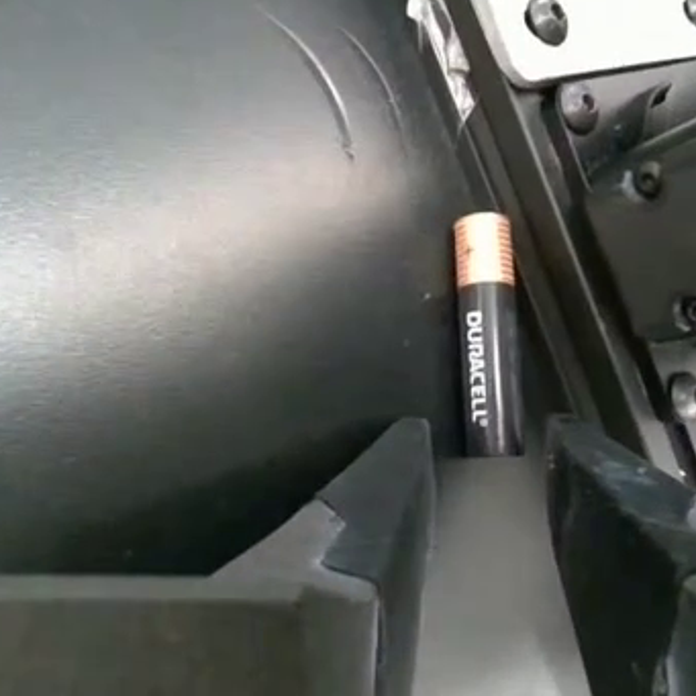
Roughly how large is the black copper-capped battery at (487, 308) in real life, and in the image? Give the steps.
Actual size ≈ 3.8 cm
Endpoints: (482, 213), (495, 453)
Size in the image = √((495 - 482)² + (453 - 213)²) = 240 px
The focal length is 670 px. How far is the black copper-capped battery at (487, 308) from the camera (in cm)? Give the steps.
Distance from the camera = focal length · actual size / size in the image = 670 · 3.8 / 240 = 10.6 cm
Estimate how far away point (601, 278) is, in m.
0.110
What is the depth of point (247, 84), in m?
0.102
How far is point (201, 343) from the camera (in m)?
0.093
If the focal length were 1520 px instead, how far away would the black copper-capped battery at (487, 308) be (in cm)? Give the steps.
Distance from the camera = focal length · actual size / size in the image = 1520 · 3.8 / 240 = 24.1 cm
